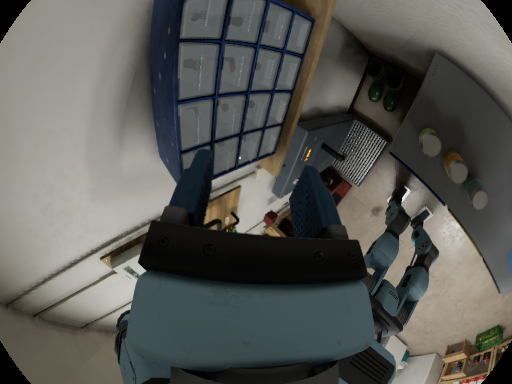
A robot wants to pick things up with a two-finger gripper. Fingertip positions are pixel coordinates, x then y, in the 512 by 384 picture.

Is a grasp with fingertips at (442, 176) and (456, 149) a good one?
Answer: No

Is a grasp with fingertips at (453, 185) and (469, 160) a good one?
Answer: Yes

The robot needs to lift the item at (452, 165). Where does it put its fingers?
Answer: [[445, 177], [466, 159]]

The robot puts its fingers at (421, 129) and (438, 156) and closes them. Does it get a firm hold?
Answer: Yes

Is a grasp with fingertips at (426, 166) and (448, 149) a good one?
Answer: No

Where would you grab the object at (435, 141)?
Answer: [[418, 150], [441, 135]]

